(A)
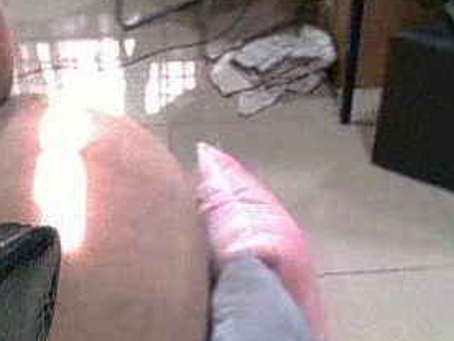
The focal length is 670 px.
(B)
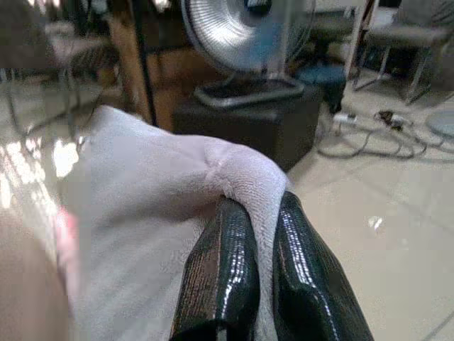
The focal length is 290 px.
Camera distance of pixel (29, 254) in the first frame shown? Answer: 3.6 in
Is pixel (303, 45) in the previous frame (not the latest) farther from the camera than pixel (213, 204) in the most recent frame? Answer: Yes
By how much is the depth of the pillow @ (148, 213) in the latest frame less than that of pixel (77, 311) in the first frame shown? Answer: 19.1 in
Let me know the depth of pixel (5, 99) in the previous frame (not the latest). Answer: 39.2 in
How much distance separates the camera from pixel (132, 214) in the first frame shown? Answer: 28.7 in
